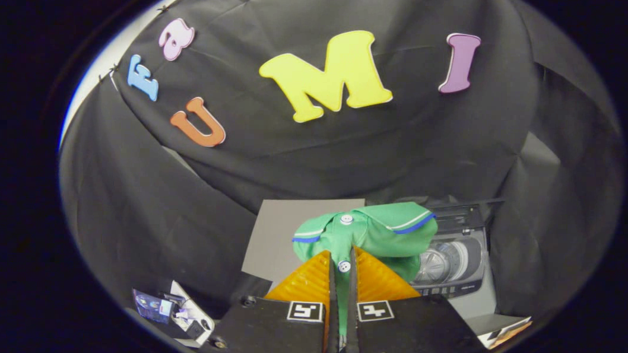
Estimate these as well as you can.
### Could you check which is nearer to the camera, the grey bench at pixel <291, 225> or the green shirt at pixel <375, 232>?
Between the grey bench at pixel <291, 225> and the green shirt at pixel <375, 232>, the one more in the foreground is the green shirt.

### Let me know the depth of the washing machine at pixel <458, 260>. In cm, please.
From the lens, the washing machine at pixel <458, 260> is about 46.6 centimetres away.

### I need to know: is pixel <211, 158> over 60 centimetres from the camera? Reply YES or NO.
YES

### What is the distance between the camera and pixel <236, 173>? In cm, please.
The estimated depth of pixel <236, 173> from the camera is 97.5 centimetres.

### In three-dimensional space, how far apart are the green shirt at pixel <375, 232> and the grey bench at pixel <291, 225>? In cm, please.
From the green shirt at pixel <375, 232> to the grey bench at pixel <291, 225> it is 44.6 centimetres.

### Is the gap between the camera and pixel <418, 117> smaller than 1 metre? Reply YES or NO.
YES

